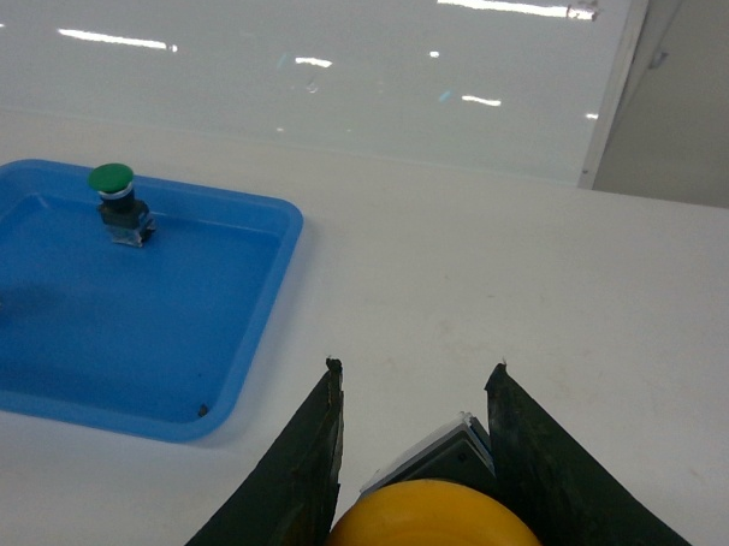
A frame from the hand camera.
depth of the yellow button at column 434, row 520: 0.07 m
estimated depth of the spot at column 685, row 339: 0.46 m
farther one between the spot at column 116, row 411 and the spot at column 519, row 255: The spot at column 519, row 255
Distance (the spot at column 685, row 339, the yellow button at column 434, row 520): 0.49 m
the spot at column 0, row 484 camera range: 0.33 m
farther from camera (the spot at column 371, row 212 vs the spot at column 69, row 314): The spot at column 371, row 212
